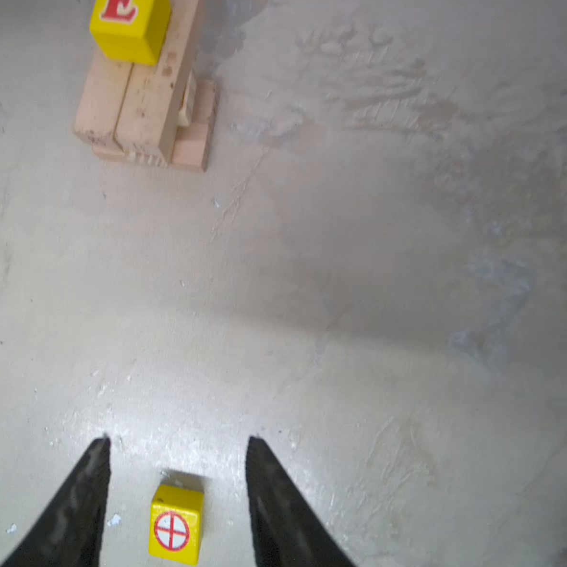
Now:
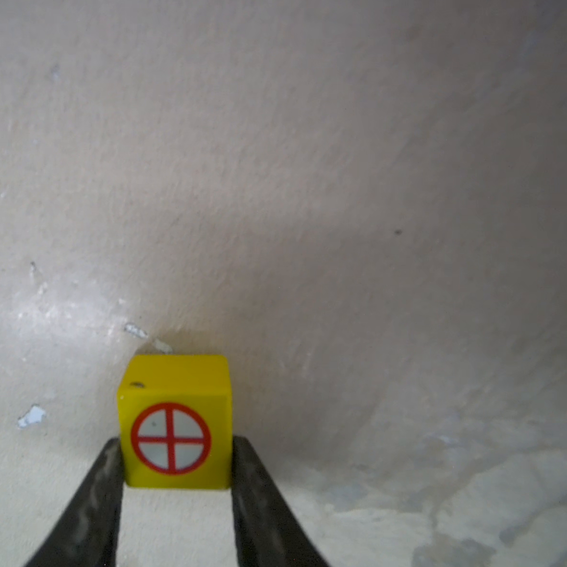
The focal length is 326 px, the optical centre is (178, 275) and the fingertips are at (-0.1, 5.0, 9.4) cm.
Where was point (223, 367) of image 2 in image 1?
[202, 496]
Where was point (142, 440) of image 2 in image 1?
[159, 529]
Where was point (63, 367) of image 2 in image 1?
[131, 492]
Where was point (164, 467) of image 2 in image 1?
[167, 545]
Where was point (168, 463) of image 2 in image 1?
[169, 543]
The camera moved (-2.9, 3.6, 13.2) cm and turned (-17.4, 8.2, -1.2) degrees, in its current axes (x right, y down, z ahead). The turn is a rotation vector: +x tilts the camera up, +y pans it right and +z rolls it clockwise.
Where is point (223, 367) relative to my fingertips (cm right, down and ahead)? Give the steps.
In image 1: (202, 496)
Lens distortion: small
With the camera's turn undone = (202, 496) rotated by (17.4, -8.2, 1.2) degrees = (152, 373)
Shift in x = 152 - 223 = -71 px
Pixels from centre = 152 - 178 = -26 px
Depth = (focal length · move right - pixels from centre · move ahead) / shift = (326 · (-2.9) - (-26) · 13.2) / (-71) = (-945.4 - (-343.2)) / (-71) = -602.2 / (-71) = 8.5 cm
Right of the camera ≈ 1.2 cm
Down from the camera ≈ 2.2 cm
Offset = (right, down, depth) - fingertips = (1.2, 2.2, 8.5) - (-0.1, 5.0, 9.4) = (1.3, -2.8, -0.9) cm
Would the fingertips close on that exact spot? no
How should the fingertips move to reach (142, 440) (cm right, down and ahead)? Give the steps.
In image 1: (159, 529)
Lens distortion: small, but non-square pixels can throw off triangulation
Depth ≈ 8.6 cm
Right of the camera ≈ -0.9 cm
Down from the camera ≈ 4.1 cm
Offset = (right, down, depth) - fingertips = (-0.9, 4.1, 8.6) - (-0.1, 5.0, 9.4) = (-0.8, -0.9, -0.8) cm
Would the fingertips close on that exact spot? maybe
